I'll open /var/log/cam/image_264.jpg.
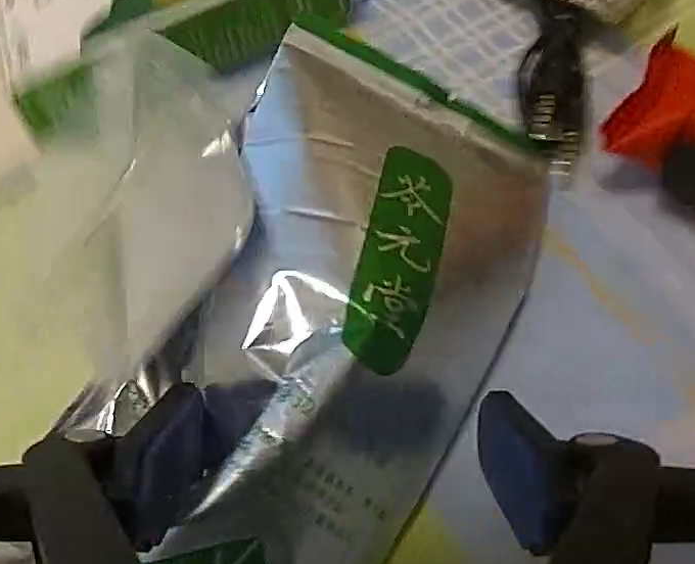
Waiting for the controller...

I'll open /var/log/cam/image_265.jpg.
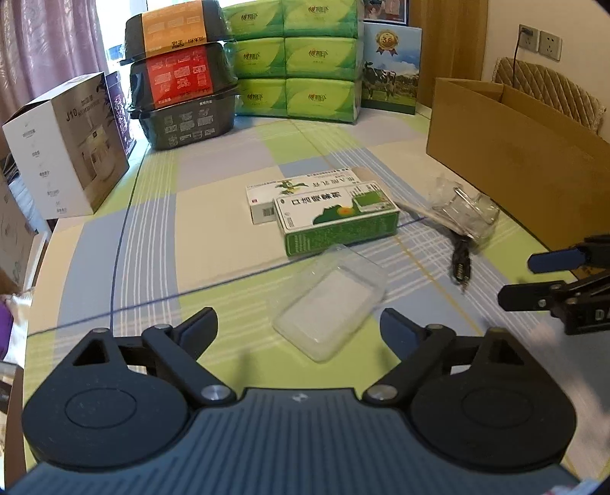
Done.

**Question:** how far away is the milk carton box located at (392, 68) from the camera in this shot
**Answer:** around 491 millimetres

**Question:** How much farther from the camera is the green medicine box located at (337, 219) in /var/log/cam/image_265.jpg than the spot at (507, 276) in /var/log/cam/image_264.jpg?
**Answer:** 75 millimetres

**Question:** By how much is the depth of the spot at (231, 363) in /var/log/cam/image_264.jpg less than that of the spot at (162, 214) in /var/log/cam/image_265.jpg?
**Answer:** 180 millimetres

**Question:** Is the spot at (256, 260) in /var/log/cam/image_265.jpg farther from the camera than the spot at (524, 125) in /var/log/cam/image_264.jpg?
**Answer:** yes

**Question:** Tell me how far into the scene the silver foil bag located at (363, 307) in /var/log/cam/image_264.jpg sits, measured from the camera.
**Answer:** around 141 millimetres

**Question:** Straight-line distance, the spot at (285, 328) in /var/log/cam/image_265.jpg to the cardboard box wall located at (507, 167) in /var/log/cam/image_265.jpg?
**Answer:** around 318 millimetres

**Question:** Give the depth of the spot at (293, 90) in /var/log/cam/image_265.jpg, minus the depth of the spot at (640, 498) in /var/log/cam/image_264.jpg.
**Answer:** 398 millimetres

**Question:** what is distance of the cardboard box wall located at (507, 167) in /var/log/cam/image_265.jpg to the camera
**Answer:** around 275 millimetres

